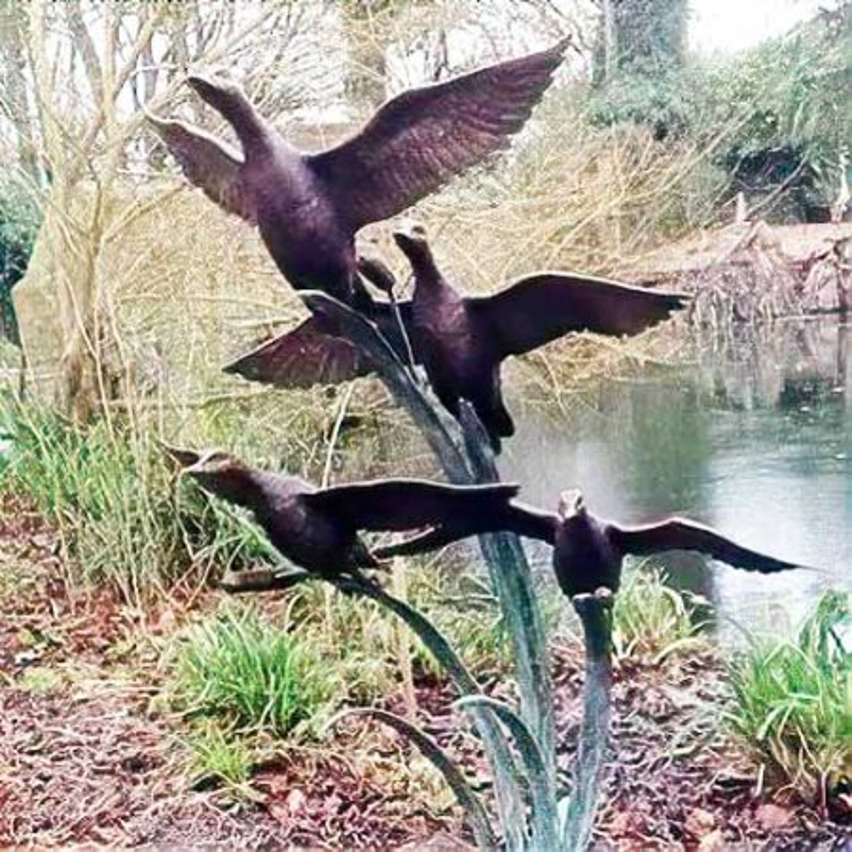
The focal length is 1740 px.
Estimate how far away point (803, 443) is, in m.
3.228
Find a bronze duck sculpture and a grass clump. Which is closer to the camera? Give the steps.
Bronze duck sculpture: pixel (464, 330), depth ≈ 275.9 cm
Grass clump: pixel (250, 674), depth ≈ 327.8 cm
Compare the depths: 275.9 < 327.8
Answer: bronze duck sculpture
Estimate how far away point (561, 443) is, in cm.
325.8
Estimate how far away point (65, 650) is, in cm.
344.1
